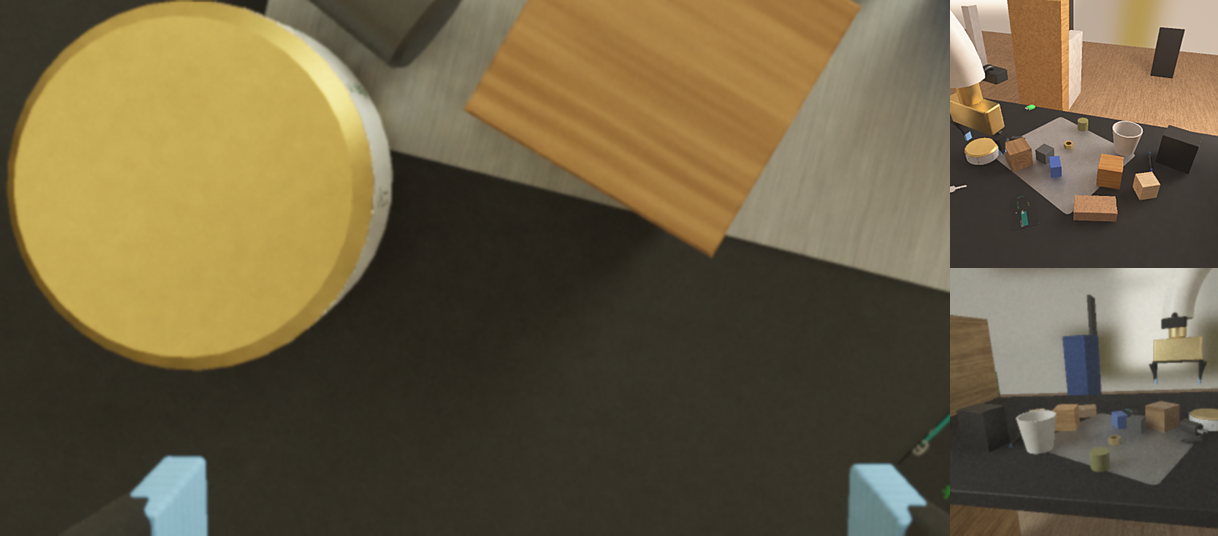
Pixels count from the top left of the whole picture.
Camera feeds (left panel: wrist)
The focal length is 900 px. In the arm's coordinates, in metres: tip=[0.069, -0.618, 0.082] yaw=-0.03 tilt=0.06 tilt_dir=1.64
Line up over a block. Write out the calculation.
Block: pixel (661, 57)
Where the gripper would land: (528, 351)
Error right in the image ≈ 0.026 m
Error up in the image ≈ 0.074 m
Image right, in the arm's axes = (cos(yaw), sin(yaw)) = (cos(-0.03), sin(-0.03)) = (1.000, -0.030)
Image up, in the arm's axes = (-sin(yaw), cos(yaw)) = (0.030, 1.000)
Move = error right × image right + error up × image up = 0.026 × (1.000, -0.030) + 0.074 × (0.030, 1.000) = (0.028, 0.073) m
New position = tip + move = (0.069, -0.618) + (0.028, 0.073) = (0.097, -0.545) m
Distance to move = √(0.028² + 0.073²) = 0.078 m
Lined up to begin with (within 0.02 m)? 0.078 ≥ 0.02, so no
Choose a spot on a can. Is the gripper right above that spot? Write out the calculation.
Can: pixel (197, 183)
Where the gripper would land: (528, 351)
Error right in the image ≈ -0.075 m
Error up in the image ≈ 0.047 m
Image right, in the arm's axes = (cos(yaw), sin(yaw)) = (cos(-0.03), sin(-0.03)) = (1.000, -0.030)
Image up, in the arm's axes = (-sin(yaw), cos(yaw)) = (0.030, 1.000)
Move = error right × image right + error up × image up = -0.075 × (1.000, -0.030) + 0.047 × (0.030, 1.000) = (-0.074, 0.049) m
New position = tip + move = (0.069, -0.618) + (-0.074, 0.049) = (-0.005, -0.569) m
Distance to move = √((-0.074)² + 0.049²) = 0.089 m
Lined up (within 0.02 m)? 0.089 ≥ 0.02, so no
